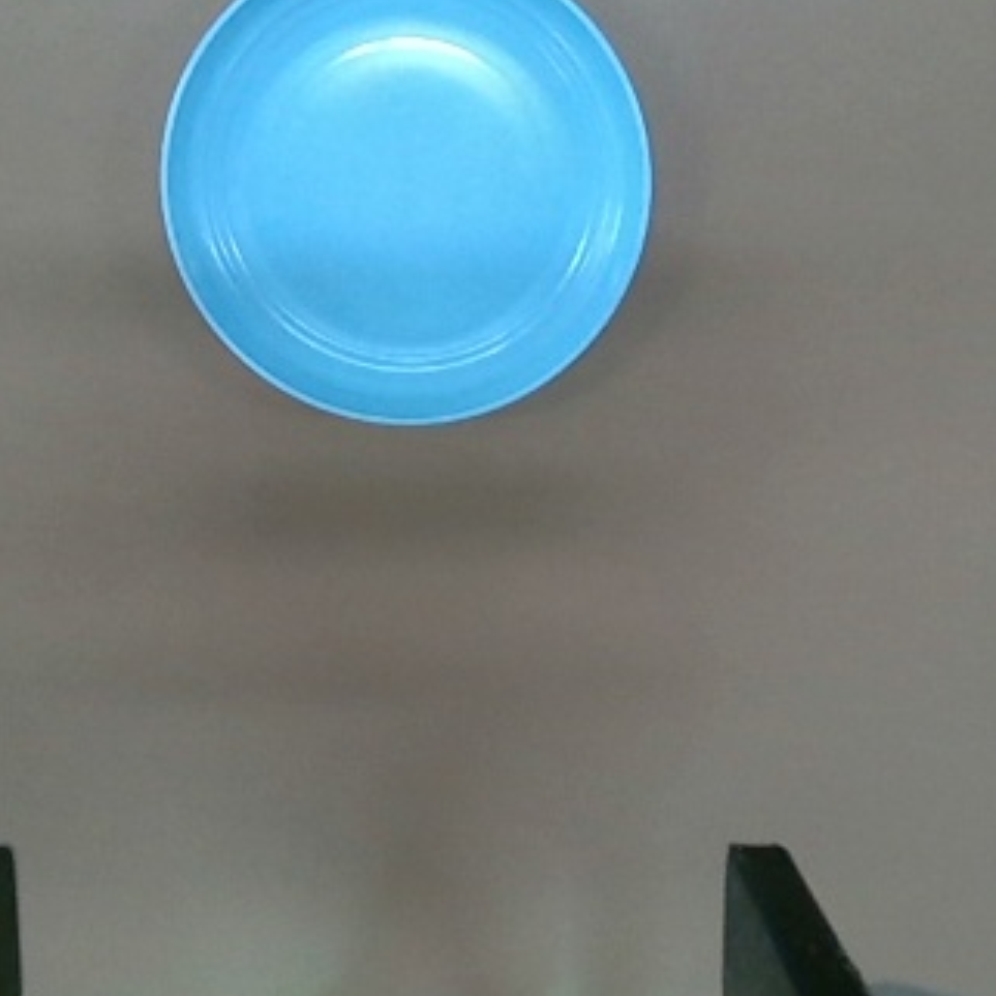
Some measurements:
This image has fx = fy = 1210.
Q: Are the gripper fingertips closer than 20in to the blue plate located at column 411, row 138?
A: Yes.
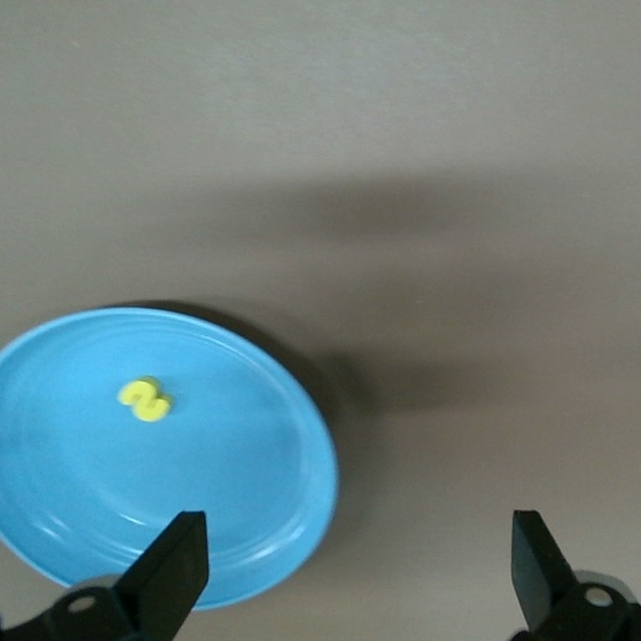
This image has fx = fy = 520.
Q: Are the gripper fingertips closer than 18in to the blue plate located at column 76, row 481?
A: Yes.
